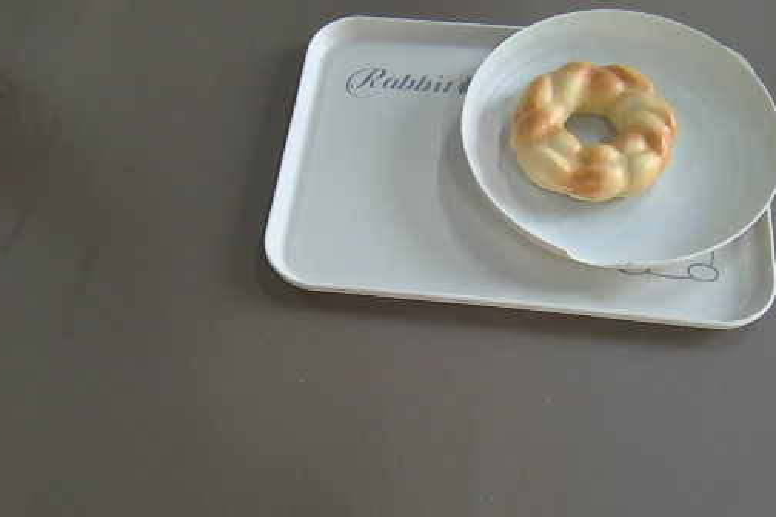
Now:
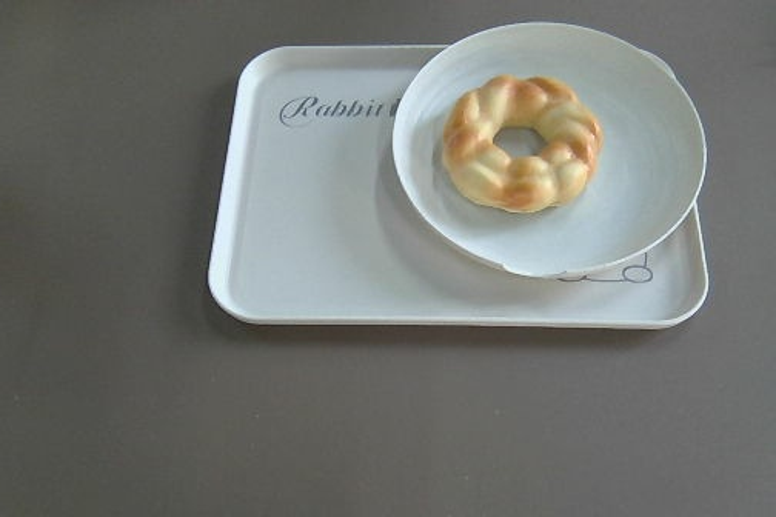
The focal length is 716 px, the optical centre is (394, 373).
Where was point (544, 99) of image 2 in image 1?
[620, 87]
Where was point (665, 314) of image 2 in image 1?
[729, 315]
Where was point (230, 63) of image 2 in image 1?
[301, 30]
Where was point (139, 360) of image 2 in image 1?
[188, 317]
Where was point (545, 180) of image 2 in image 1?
[616, 169]
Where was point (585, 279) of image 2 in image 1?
[649, 273]
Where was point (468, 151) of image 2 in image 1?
[538, 134]
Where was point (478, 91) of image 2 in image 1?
[552, 75]
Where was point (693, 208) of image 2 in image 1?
[767, 211]
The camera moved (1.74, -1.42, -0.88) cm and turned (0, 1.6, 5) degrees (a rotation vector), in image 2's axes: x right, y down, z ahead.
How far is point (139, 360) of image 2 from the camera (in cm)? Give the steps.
Same point in image 1: (188, 317)
Lens distortion: small
With the camera's turn undone = (188, 317) rotated by (0, -1.6, -5) degrees = (162, 336)
Shift in y = 336 - 360 = -24 px
Pixels from centre = 336 - 373 = -37 px
Depth = (focal length · move down - pixels from centre · move ahead) / shift = (716 · (-1.42) - (-37) · (-0.88)) / (-24) = (-1016.72 - 32.56) / (-24) = -1049.28 / (-24) = 43.7 cm
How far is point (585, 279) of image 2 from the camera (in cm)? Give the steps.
Same point in image 1: (649, 273)
Lens distortion: small
With the camera's turn undone = (649, 273) rotated by (0, -1.6, -5) degrees = (617, 253)
Shift in x = 617 - 585 = 32 px
Pixels from centre = 617 - 394 = 223 px
Depth = (focal length · move right - pixels from centre · move ahead) / shift = (716 · 1.74 - 223 · (-0.88)) / 32 = (1245.84 - (-196.24)) / 32 = 1442.08 / 32 = 45.1 cm
